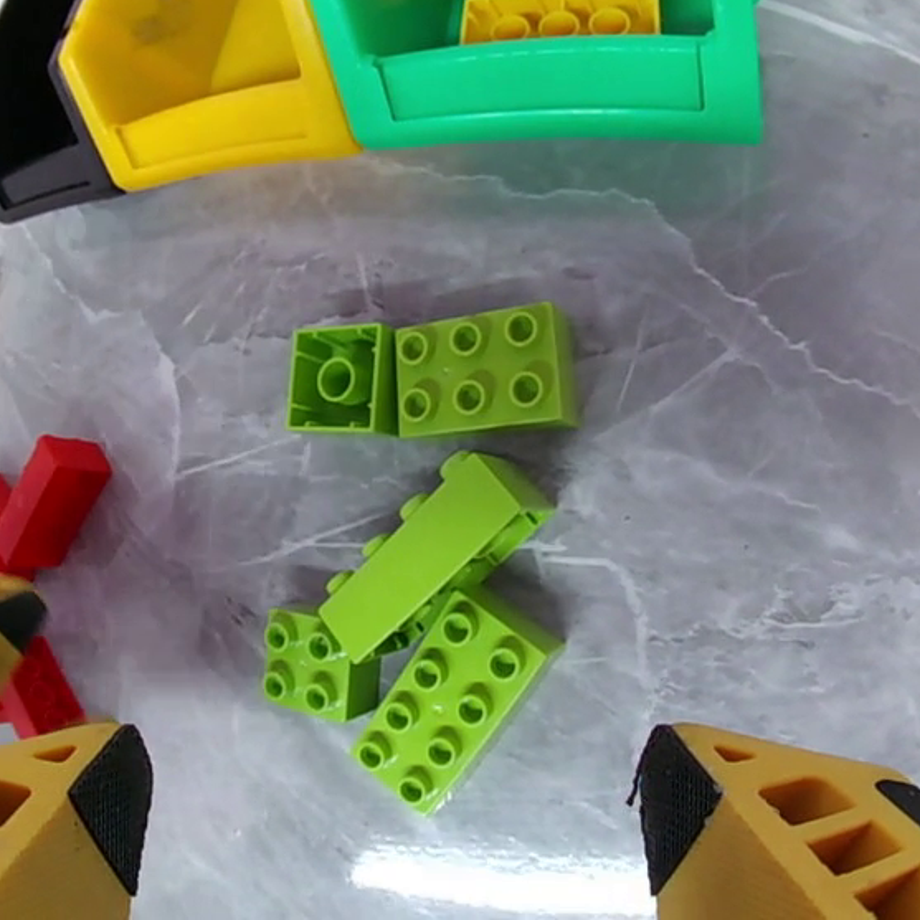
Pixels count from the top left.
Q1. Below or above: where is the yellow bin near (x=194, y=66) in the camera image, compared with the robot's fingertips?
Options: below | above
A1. above

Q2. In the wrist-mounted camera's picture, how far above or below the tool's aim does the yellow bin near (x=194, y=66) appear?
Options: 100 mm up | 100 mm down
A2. 100 mm up

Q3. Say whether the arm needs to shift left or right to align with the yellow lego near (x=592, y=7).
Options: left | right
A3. right

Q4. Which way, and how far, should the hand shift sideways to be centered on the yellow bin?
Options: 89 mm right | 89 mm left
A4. 89 mm left

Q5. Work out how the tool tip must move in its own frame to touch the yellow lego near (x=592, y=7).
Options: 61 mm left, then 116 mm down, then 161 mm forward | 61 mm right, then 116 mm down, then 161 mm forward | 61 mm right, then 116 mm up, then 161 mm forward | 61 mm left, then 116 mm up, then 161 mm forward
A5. 61 mm right, then 116 mm up, then 161 mm forward

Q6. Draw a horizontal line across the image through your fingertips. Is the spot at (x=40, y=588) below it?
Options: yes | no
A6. no

